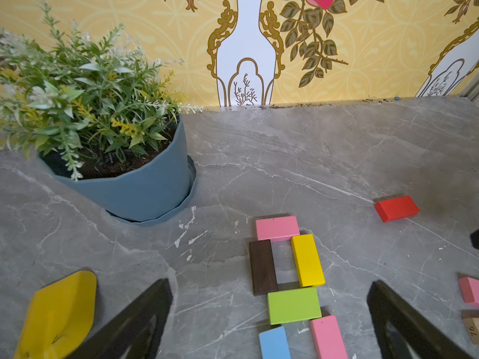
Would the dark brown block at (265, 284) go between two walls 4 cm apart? yes
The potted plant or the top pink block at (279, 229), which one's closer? the potted plant
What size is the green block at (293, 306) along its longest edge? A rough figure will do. 6 cm
